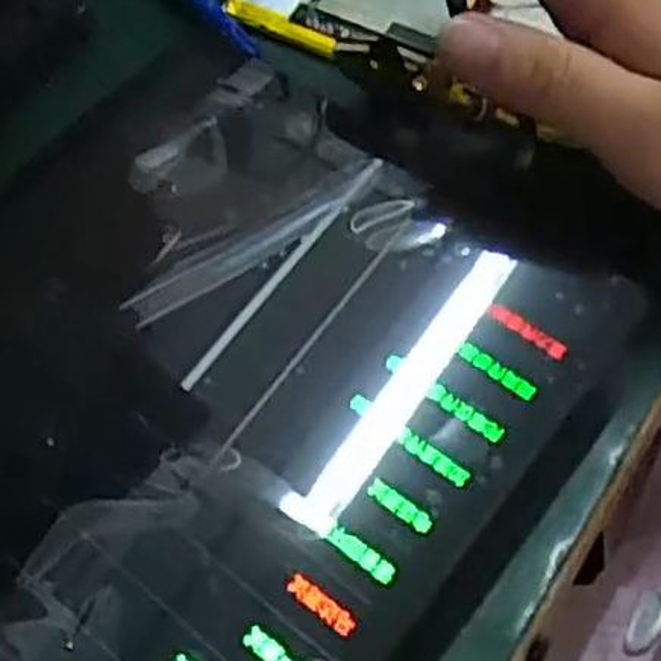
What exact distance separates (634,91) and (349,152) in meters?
0.07

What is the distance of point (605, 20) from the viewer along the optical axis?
0.770 feet

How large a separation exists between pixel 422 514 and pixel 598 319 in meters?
0.07

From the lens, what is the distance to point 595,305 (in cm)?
24.6

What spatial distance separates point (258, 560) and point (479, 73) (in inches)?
4.96

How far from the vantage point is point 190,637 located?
0.20 meters

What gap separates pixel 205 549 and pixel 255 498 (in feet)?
0.05

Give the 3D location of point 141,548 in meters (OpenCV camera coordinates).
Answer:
(-0.040, 0.046, 0.214)

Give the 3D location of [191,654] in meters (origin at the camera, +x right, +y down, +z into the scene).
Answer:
(-0.028, 0.065, 0.203)

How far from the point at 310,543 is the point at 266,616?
0.70 inches

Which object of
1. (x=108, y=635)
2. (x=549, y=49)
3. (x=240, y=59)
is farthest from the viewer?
(x=240, y=59)

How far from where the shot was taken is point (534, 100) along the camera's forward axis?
0.786 feet

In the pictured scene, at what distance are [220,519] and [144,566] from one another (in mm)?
19

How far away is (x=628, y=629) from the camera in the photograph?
0.29 m

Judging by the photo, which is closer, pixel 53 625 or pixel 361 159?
pixel 53 625

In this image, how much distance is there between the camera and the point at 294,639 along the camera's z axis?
0.673ft

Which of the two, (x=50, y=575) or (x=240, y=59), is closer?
(x=50, y=575)

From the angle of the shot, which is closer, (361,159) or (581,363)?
(581,363)

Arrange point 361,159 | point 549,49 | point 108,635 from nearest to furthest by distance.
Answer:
point 108,635 < point 549,49 < point 361,159

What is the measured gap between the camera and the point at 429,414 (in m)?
0.23

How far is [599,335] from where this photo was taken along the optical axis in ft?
0.80

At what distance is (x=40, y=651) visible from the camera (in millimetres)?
203

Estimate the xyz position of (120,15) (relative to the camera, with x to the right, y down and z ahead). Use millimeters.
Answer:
(-72, -107, 332)
